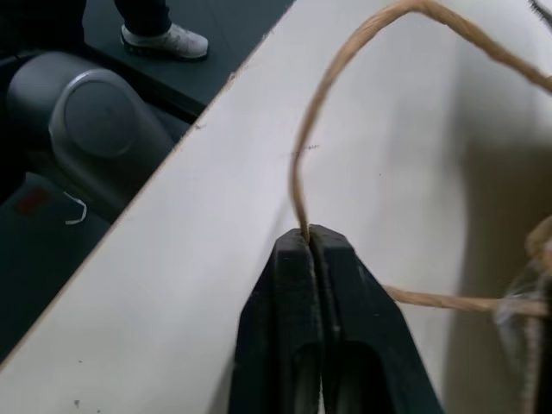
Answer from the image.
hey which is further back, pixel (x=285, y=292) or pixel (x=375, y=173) pixel (x=375, y=173)
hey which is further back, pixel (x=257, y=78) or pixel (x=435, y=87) pixel (x=435, y=87)
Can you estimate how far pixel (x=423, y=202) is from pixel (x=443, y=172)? 2.4 centimeters
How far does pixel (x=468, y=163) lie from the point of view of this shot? 16.9 centimeters
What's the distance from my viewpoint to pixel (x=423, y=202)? 15.1 centimeters
